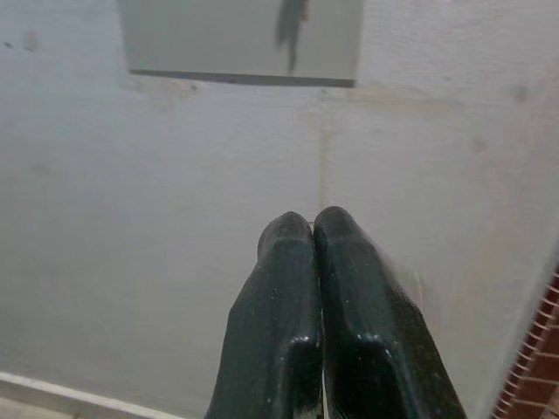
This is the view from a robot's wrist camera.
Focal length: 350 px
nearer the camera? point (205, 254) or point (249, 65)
Point (249, 65).
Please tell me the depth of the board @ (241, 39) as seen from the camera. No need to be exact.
Approx. 40 cm.
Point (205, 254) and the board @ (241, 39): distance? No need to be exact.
Approx. 31 cm.
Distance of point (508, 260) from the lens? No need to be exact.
Approx. 44 cm.
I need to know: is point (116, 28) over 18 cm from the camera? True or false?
True.
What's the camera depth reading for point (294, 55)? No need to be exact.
Approx. 40 cm.
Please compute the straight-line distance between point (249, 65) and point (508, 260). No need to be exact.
Approx. 40 cm.
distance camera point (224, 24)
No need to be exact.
Approx. 40 cm.
